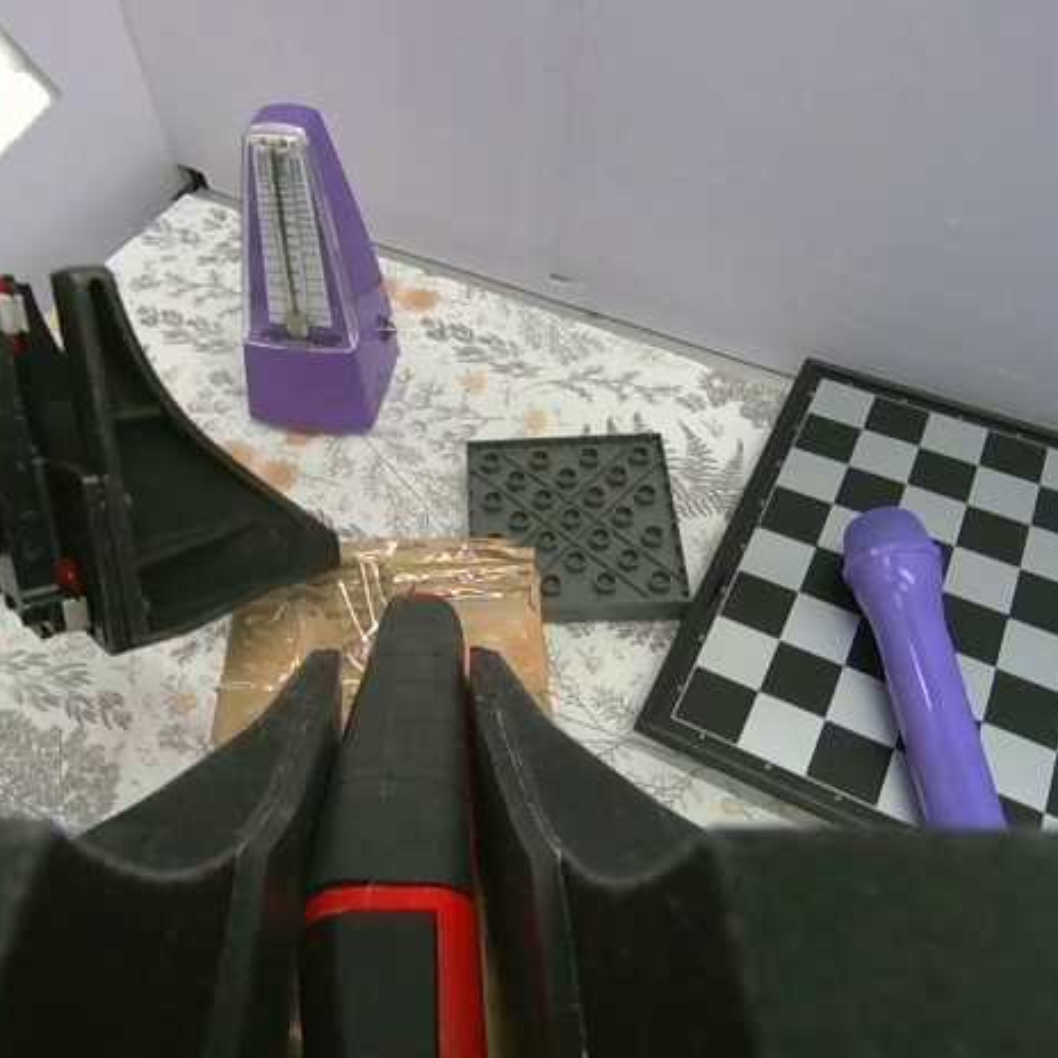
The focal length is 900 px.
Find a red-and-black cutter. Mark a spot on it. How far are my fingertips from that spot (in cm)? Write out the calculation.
Where the fingertips would meet: pixel (407, 672), depth: about 14.9 cm
Red-and-black cutter: pixel (393, 1004), depth: about 7.9 cm
Forward = object depth - fingertip depth = 7.9 - 14.9 = -7.0 cm
Right of the fingertips: about -0.1 cm
Down from the fingertips: about 2.0 cm
Distance = sqrt(forward^2 + right^2 + down^2) = sqrt((-7.0)^2 + (-0.1)^2 + 2.0^2) = 7.3 cm
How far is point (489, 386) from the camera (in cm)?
65.7
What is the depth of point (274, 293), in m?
0.581
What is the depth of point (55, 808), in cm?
49.9
